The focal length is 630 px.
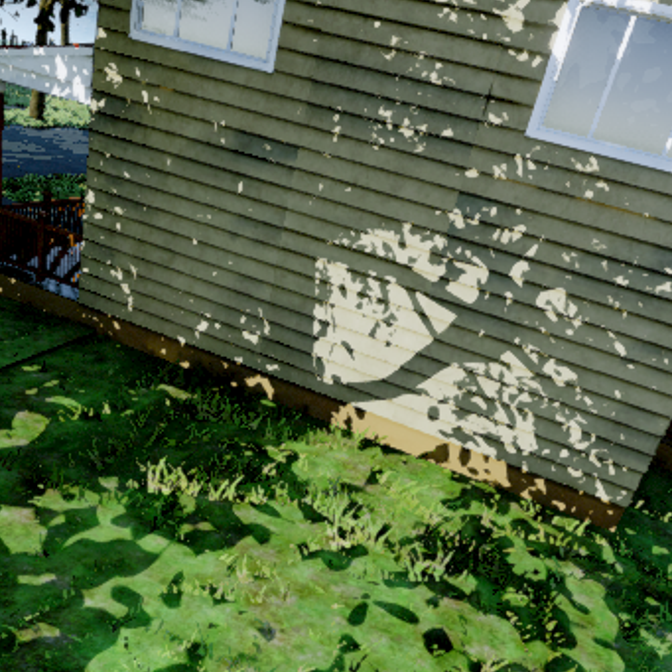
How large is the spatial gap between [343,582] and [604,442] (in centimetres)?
360

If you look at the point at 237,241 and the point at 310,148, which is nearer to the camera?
the point at 310,148

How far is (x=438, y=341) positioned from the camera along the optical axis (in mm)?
7716

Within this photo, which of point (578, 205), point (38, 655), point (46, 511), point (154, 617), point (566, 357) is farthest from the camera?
point (566, 357)

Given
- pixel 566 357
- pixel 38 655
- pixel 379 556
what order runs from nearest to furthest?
pixel 38 655 → pixel 379 556 → pixel 566 357

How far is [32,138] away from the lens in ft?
79.9

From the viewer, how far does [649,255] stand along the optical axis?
21.9 ft

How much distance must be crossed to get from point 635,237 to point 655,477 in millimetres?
4331

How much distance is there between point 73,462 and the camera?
21.4 feet

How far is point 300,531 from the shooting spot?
633cm

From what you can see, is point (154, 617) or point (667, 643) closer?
point (154, 617)

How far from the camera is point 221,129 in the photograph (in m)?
7.94

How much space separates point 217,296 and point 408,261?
270 cm

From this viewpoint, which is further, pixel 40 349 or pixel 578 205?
pixel 40 349

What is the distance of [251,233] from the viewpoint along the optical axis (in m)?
8.17

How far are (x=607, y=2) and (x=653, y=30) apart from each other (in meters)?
0.51

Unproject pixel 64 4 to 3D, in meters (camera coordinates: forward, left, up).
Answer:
(41.82, 17.62, 21.36)

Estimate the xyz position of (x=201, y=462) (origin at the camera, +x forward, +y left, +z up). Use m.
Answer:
(6.85, 1.47, -1.39)

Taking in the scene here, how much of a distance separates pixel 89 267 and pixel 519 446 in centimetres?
646

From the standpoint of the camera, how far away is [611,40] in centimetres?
634

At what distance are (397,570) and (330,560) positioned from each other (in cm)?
69

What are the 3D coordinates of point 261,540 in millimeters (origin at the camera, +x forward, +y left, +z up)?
(6069, 729, -2008)

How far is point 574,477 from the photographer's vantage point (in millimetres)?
7583
